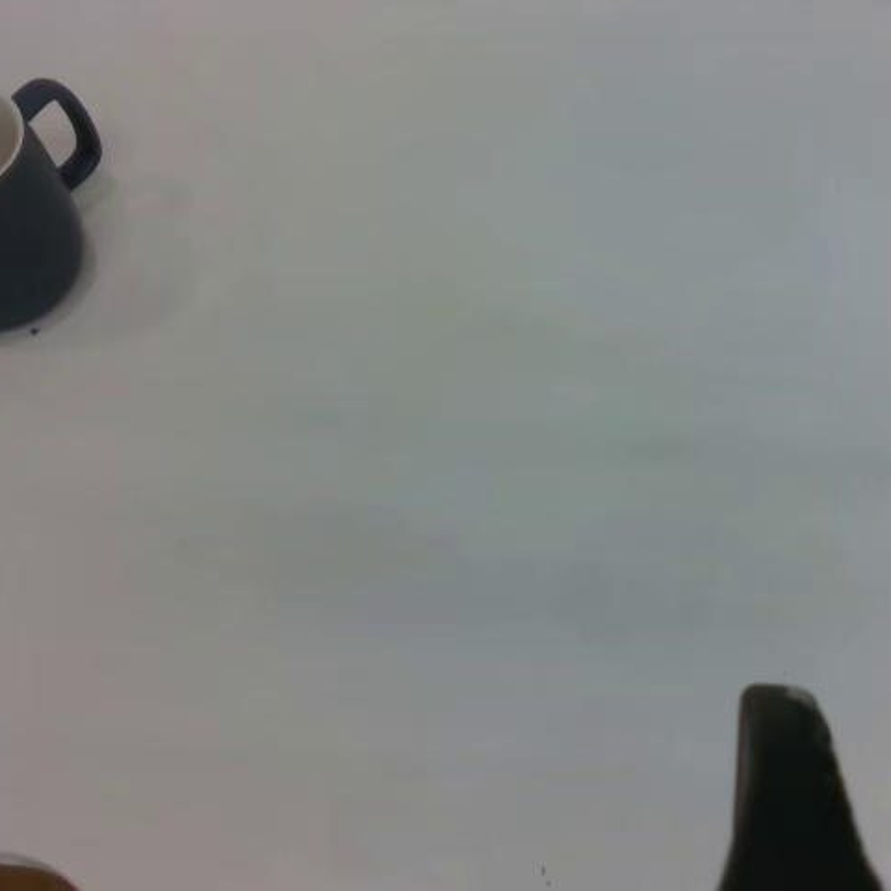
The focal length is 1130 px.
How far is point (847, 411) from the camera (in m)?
0.557
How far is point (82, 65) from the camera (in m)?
0.638
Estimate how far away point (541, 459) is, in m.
0.532
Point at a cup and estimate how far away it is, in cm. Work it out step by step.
Position in the image: (32, 245)
Endpoints: (41, 80), (41, 314)
Span in pixels = 314 − 80 = 234 px
Real span ≈ 10.9 cm
Distance = focal length × real span / span in pixels = 1130 × 10.9 / 234 = 52.6 cm
